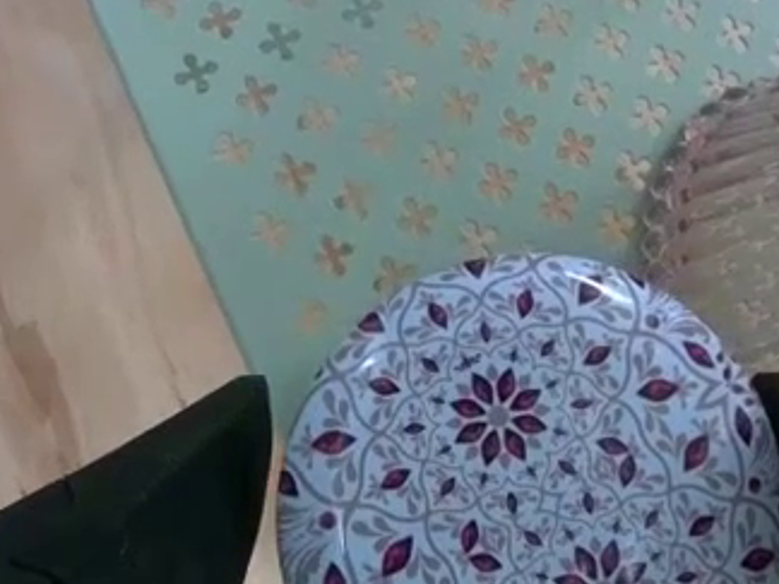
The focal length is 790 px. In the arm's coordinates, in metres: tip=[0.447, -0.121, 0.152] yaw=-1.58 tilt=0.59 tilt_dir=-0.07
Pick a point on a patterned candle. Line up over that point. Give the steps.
Patterned candle: at (518, 493)
Where the gripper would land: (529, 417)
Error right in the image ≈ -0.004 m
Error up in the image ≈ -0.009 m
Image right, in the arm's axes = (cos(yaw), sin(yaw)) = (cos(-1.58), sin(-1.58)) = (-0.009, -1.000)
Image up, in the arm's axes = (-sin(yaw), cos(yaw)) = (1.000, -0.009)
Move = error right × image right + error up × image up = -0.004 × (-0.009, -1.000) + (-0.009) × (1.000, -0.009) = (-0.009, 0.004) m
New position = tip + move = (0.447, -0.121) + (-0.009, 0.004) = (0.438, -0.117) m
Distance to move = √((-0.009)² + 0.004²) = 0.010 m
Already lined up (within 0.02 m)? 0.010 < 0.02, so yes
